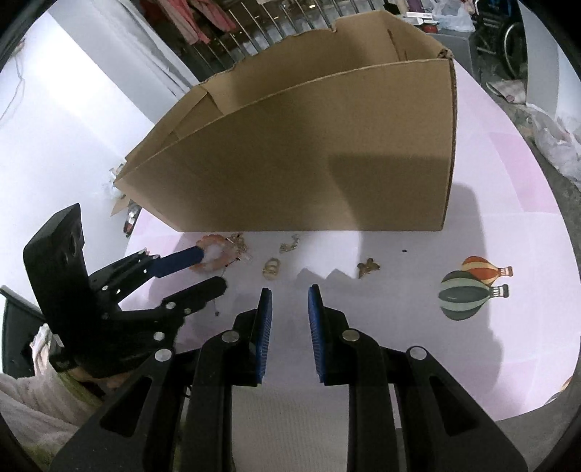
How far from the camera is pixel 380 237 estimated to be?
14.4 cm

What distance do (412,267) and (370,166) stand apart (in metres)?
0.072

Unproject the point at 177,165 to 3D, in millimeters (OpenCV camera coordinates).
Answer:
(-71, -49, 125)

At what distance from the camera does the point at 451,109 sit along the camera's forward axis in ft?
0.174

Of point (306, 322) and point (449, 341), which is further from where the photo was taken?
point (306, 322)

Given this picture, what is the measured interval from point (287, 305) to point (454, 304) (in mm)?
112

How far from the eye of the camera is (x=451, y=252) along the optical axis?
11.5 cm

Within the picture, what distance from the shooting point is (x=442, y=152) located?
7.2 cm

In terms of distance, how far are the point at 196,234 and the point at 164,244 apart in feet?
0.244

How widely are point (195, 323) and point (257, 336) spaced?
0.136 metres

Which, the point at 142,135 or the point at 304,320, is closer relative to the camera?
the point at 304,320

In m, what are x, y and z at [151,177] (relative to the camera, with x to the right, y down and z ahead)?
(-0.108, -0.051, 0.149)

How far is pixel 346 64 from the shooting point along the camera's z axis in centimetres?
20.3

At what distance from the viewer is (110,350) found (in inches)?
3.67

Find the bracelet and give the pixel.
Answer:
[215, 256]

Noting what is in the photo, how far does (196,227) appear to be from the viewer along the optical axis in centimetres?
23.7

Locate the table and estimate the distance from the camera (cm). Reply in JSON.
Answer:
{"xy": [468, 294], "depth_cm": 9.9}

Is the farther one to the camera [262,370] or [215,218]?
[215,218]

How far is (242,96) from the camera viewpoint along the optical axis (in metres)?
0.285

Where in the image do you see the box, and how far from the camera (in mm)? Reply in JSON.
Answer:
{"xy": [309, 153], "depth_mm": 96}
